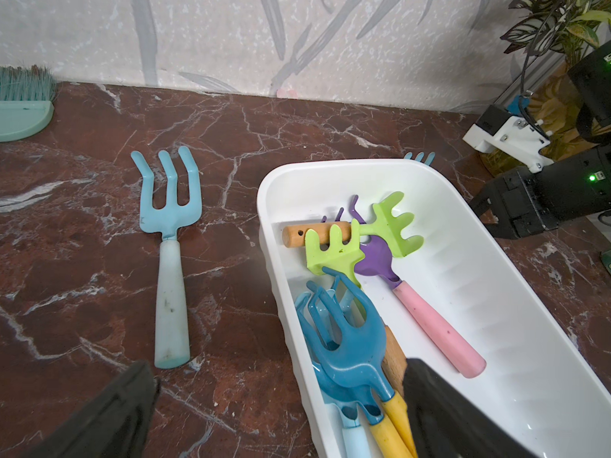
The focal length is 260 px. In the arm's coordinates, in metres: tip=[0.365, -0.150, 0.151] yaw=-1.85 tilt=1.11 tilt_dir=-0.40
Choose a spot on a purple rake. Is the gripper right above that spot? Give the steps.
Purple rake: pixel (374, 262)
Spot straight below the gripper: (234, 401)
Error right in the picture ≈ 0.148 m
Error up in the picture ≈ 0.130 m
Picture right, in the arm's axes = (cos(yaw), sin(yaw)) = (cos(-1.85), sin(-1.85)) = (-0.276, -0.961)
Picture up, in the arm's axes = (-sin(yaw), cos(yaw)) = (0.961, -0.276)
Move = error right × picture right + error up × picture up = 0.148 × (-0.276, -0.961) + 0.130 × (0.961, -0.276) = (0.084, -0.178) m
Goal = tip + move = (0.365, -0.150) + (0.084, -0.178) = (0.449, -0.328) m
Length of the move = √(0.084² + (-0.178)²) = 0.197 m
Lined up (within 0.02 m)? 0.197 ≥ 0.02, so no
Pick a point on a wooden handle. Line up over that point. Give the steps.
Wooden handle: pixel (292, 236)
Spot straight below the gripper: (234, 401)
Error right in the picture ≈ 0.043 m
Error up in the picture ≈ 0.134 m
Picture right, in the arm's axes = (cos(yaw), sin(yaw)) = (cos(-1.85), sin(-1.85)) = (-0.276, -0.961)
Picture up, in the arm's axes = (-sin(yaw), cos(yaw)) = (0.961, -0.276)
Move = error right × picture right + error up × picture up = 0.043 × (-0.276, -0.961) + 0.134 × (0.961, -0.276) = (0.117, -0.078) m
Goal = tip + move = (0.365, -0.150) + (0.117, -0.078) = (0.482, -0.228) m
Length of the move = √(0.117² + (-0.078)²) = 0.141 m
Lined up before moving (within 0.02 m)? 0.141 ≥ 0.02, so no
